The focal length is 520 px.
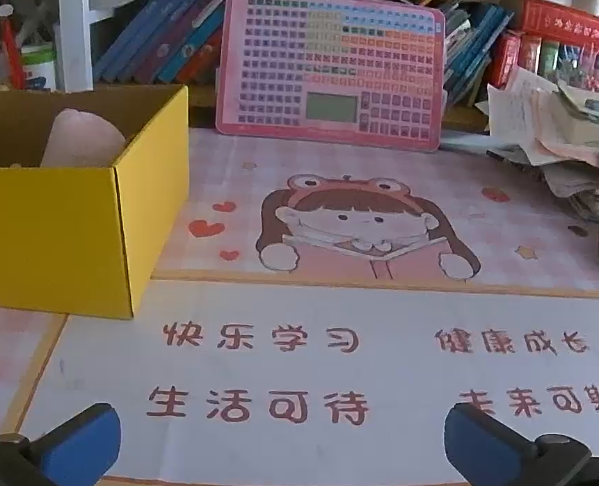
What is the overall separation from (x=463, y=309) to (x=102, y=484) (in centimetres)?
29.8

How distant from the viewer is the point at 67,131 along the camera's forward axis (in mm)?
433

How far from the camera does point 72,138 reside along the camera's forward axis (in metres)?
0.43

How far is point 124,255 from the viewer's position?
1.081 feet

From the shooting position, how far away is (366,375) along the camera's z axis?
1.091 ft

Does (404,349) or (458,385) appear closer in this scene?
(458,385)

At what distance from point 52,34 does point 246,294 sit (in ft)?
2.25

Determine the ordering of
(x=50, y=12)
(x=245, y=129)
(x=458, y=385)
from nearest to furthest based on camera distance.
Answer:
(x=458, y=385), (x=245, y=129), (x=50, y=12)

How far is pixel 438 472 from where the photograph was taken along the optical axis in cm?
26.8

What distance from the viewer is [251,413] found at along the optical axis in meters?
0.30

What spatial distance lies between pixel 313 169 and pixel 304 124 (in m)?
0.12

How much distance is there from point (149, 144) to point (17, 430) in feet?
0.72

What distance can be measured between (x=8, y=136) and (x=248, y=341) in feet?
1.19

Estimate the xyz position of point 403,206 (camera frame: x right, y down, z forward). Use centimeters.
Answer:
(11.2, -4.1, 55.6)

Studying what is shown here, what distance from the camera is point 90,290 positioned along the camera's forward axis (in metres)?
0.34

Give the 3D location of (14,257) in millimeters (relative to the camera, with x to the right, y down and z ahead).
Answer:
(-200, 7, 328)

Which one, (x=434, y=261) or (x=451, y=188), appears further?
(x=451, y=188)

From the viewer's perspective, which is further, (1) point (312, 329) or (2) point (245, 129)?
(2) point (245, 129)

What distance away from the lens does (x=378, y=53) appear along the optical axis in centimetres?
69.6

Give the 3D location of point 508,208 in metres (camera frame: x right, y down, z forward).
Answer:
(0.249, -0.044, 0.585)

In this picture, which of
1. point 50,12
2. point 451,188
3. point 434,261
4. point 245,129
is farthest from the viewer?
point 50,12

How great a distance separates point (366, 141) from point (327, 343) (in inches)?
16.41

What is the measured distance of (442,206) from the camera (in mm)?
565
